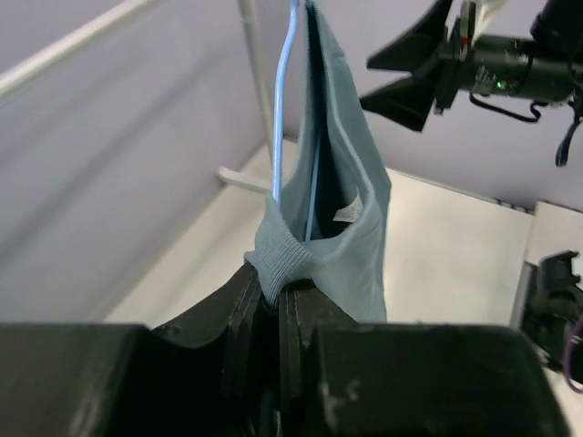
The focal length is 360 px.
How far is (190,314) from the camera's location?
0.09 metres

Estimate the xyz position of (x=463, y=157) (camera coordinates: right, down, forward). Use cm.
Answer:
(41.9, -15.8, 84.4)

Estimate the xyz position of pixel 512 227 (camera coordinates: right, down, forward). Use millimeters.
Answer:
(497, 7, 780)

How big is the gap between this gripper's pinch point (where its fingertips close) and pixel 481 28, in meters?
0.32

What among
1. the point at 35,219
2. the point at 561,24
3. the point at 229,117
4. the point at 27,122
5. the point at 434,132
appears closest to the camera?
the point at 561,24

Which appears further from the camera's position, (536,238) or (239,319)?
(536,238)

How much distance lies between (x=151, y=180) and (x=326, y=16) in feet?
1.71

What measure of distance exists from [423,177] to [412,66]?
0.56 m

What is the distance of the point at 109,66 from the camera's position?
1.988ft

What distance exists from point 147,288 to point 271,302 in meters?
0.74

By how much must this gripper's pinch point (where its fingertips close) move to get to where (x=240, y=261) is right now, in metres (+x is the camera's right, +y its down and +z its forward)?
(-0.101, 0.067, 0.644)

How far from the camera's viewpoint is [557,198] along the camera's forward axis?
0.80 meters

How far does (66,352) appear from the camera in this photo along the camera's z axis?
3.2cm

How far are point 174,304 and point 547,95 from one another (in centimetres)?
69.9

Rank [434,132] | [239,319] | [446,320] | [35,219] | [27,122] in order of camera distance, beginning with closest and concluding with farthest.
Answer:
[239,319], [27,122], [35,219], [446,320], [434,132]

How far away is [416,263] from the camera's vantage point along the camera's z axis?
2.448 feet

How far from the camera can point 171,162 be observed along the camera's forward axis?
798 mm

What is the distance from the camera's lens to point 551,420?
0.092 ft

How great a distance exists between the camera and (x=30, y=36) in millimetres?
491

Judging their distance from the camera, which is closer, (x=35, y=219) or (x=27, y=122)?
(x=27, y=122)

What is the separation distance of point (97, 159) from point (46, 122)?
4.21 inches

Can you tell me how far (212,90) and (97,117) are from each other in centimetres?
30.0

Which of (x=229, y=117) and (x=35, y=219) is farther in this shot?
(x=229, y=117)

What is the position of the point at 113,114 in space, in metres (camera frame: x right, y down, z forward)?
(-0.316, -0.199, 0.639)

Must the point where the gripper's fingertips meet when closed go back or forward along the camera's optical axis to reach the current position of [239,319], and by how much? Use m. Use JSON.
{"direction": "back", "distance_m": 0.067}

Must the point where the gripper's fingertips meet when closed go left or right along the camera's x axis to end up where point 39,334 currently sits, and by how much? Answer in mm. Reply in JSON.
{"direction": "left", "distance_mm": 18}

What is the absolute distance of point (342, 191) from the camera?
0.18 metres
